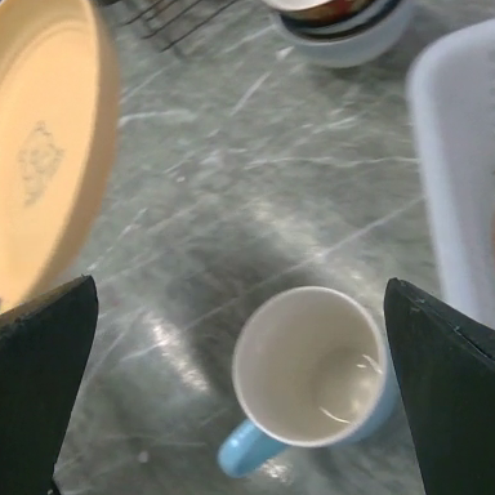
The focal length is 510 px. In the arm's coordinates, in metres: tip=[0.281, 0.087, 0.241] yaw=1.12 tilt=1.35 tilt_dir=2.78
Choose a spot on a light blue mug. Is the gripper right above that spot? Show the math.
Light blue mug: pixel (313, 375)
Going straight down, the gripper lands at: (376, 393)
Error right in the picture ≈ -0.041 m
Error up in the picture ≈ 0.013 m
Picture right, in the arm's axes = (cos(yaw), sin(yaw)) = (cos(1.12), sin(1.12)) = (0.436, 0.900)
Picture up, in the arm's axes = (-sin(yaw), cos(yaw)) = (-0.900, 0.436)
Move = error right × picture right + error up × picture up = -0.041 × (0.436, 0.900) + 0.013 × (-0.900, 0.436) = (-0.030, -0.031) m
Target = tip + move = (0.281, 0.087) + (-0.030, -0.031) = (0.251, 0.056) m
Length of the move = √((-0.030)² + (-0.031)²) = 0.043 m
Lined up (within 0.02 m)? 0.043 ≥ 0.02, so no
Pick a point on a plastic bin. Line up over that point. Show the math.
Plastic bin: pixel (494, 85)
Going straight down, the gripper lands at: (376, 393)
Error right in the picture ≈ 0.103 m
Error up in the picture ≈ 0.173 m
Picture right, in the arm's axes = (cos(yaw), sin(yaw)) = (cos(1.12), sin(1.12)) = (0.436, 0.900)
Picture up, in the arm's axes = (-sin(yaw), cos(yaw)) = (-0.900, 0.436)
Move = error right × picture right + error up × picture up = 0.103 × (0.436, 0.900) + 0.173 × (-0.900, 0.436) = (-0.111, 0.168) m
Target = tip + move = (0.281, 0.087) + (-0.111, 0.168) = (0.170, 0.255) m
Length of the move = √((-0.111)² + 0.168²) = 0.201 m
Already lined up (within 0.02 m)? 0.201 ≥ 0.02, so no
